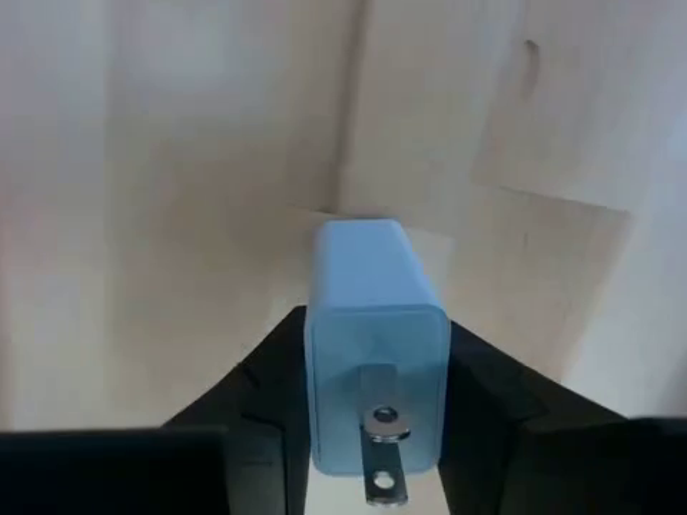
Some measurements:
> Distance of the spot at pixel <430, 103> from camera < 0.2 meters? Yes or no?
yes
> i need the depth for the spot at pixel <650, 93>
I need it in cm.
11.3 centimeters
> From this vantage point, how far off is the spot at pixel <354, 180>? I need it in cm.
11.9 centimeters
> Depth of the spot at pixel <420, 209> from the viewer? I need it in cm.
12.3 centimeters
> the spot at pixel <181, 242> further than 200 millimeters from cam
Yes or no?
no
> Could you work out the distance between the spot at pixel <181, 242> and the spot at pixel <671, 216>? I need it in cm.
13.1 centimeters
